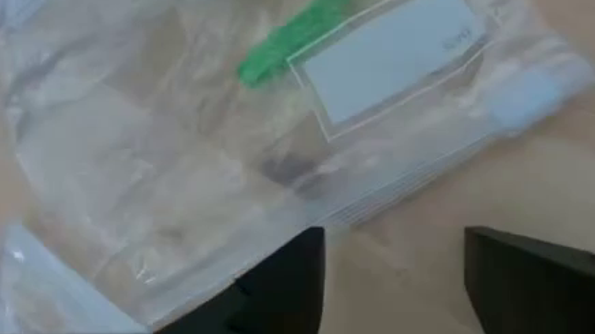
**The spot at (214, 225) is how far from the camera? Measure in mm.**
130mm

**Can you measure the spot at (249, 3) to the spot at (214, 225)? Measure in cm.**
6.9cm

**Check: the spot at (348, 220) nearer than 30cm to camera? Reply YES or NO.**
YES

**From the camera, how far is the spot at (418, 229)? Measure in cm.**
10.7cm

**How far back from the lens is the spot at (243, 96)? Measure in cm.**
13.5cm

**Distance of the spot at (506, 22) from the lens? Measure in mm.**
106mm

